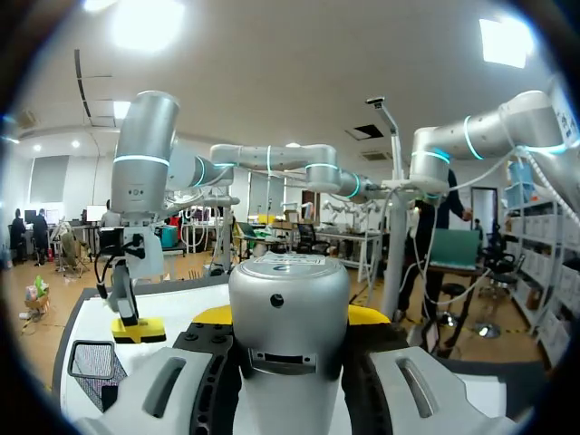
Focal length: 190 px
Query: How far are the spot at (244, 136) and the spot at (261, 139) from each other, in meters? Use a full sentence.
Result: The estimated distance from the spot at (261, 139) to the spot at (244, 136) is 0.37 m.
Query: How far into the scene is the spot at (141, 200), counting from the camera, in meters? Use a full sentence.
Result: The spot at (141, 200) appears at a camera distance of 0.19 m.
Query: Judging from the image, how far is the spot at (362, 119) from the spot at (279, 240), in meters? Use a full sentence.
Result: The spot at (362, 119) and the spot at (279, 240) sit about 2.24 m from each other.
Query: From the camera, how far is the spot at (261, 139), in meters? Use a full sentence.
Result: Looking through the camera, the spot at (261, 139) is about 3.71 m away.
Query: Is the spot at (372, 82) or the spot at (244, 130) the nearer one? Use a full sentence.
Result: Looking at the spot at (372, 82) and the spot at (244, 130), what sits nearer the lens is the spot at (372, 82).
